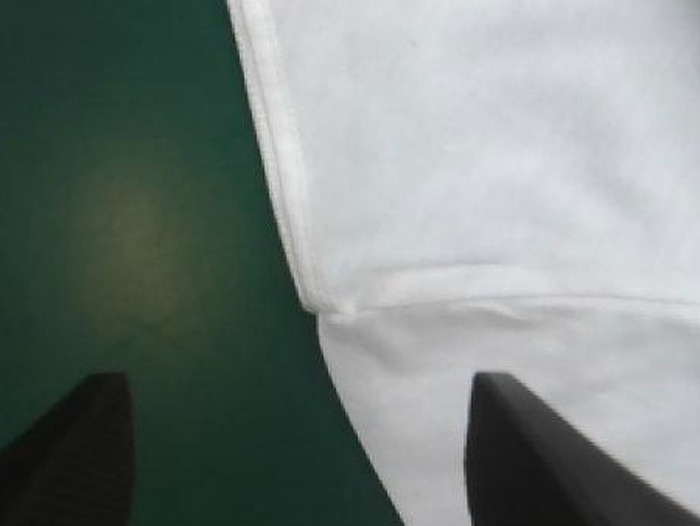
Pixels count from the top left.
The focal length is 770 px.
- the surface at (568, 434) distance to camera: 99 mm
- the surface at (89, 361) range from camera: 215 mm
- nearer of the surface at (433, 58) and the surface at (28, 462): the surface at (28, 462)
